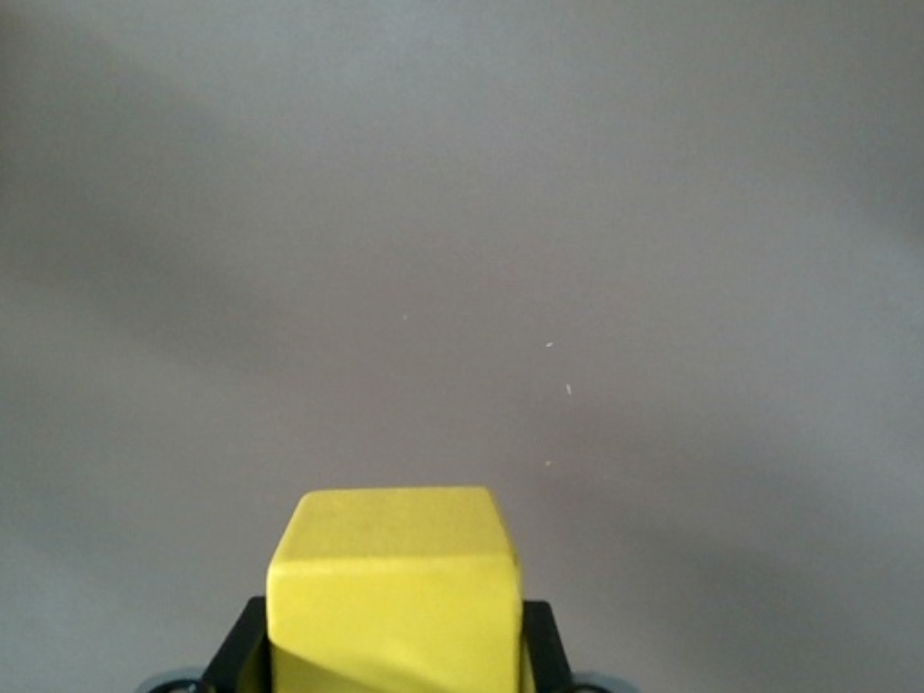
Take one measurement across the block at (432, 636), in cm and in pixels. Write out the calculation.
Physical span ≈ 4.9 cm
Edge pixels: (273, 644), (520, 632)
Span in the image = sqrt((520 - 273)^2 + (644 - 632)^2) = 247 px
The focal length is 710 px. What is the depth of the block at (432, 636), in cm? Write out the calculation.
Distance = focal length * physical span / span in the image = 710 * 4.9 / 247 = 14.1 cm
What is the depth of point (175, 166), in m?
0.438
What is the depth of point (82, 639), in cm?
54.3
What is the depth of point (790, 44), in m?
0.366
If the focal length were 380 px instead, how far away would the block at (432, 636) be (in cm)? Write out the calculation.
Distance = focal length * physical span / span in the image = 380 * 4.9 / 247 = 7.5 cm
